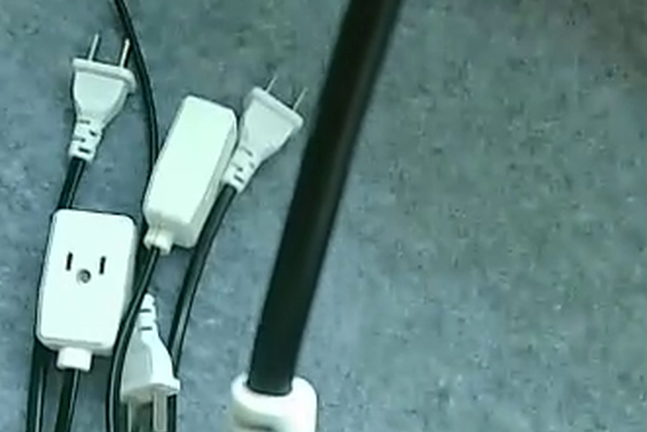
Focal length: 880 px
Work out how long the white plug @ (90, 251) is. Report lengths in m. Use a full sentence.
The estimated length of the white plug @ (90, 251) is 0.057 m.
width check, the white plug @ (90, 251) vs 0.06 m: is it wider
No.
How far back from the lens is the white plug @ (90, 251), in m? Use a full sentence.
The photo places the white plug @ (90, 251) at a depth of 0.320 m.
